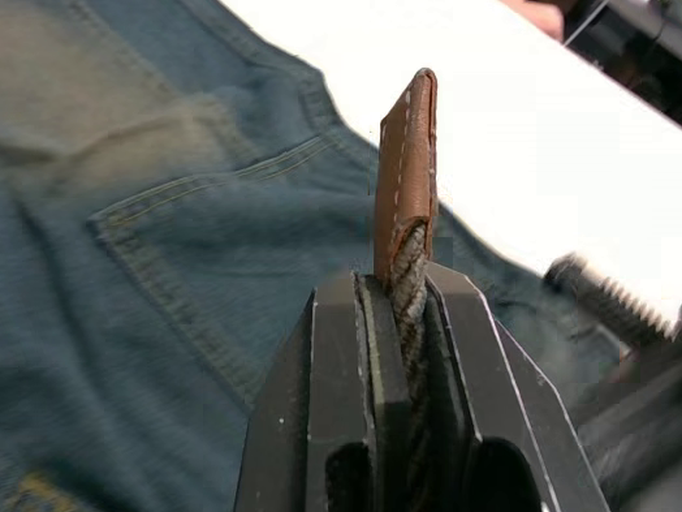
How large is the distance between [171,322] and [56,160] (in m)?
0.096

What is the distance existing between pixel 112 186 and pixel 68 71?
96mm

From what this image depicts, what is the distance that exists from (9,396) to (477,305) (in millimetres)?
163

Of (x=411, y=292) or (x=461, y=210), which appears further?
(x=461, y=210)

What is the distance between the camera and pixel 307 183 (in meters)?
0.284

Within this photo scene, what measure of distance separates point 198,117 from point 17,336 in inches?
6.08

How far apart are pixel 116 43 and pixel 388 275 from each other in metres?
0.301

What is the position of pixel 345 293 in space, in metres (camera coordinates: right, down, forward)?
(0.001, 0.006, 0.076)

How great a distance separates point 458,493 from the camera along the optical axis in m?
0.060

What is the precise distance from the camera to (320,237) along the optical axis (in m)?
0.265

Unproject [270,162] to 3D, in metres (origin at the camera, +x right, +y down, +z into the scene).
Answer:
(-0.039, -0.051, 0.284)

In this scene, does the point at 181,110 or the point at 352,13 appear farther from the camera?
the point at 352,13

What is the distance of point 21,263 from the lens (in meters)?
0.197

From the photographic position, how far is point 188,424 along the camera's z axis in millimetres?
186

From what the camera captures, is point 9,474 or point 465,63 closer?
point 9,474

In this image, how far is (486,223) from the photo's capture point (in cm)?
34.4

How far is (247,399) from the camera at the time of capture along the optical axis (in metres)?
0.203

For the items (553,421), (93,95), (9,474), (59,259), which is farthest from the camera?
(93,95)

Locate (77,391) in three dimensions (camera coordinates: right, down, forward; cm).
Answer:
(-8.9, 4.6, 17.7)

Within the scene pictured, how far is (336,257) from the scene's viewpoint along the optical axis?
0.870ft

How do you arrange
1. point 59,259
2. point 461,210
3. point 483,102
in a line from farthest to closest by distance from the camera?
point 483,102
point 461,210
point 59,259

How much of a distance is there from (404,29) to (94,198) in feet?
1.159

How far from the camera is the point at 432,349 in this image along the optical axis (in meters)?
0.068
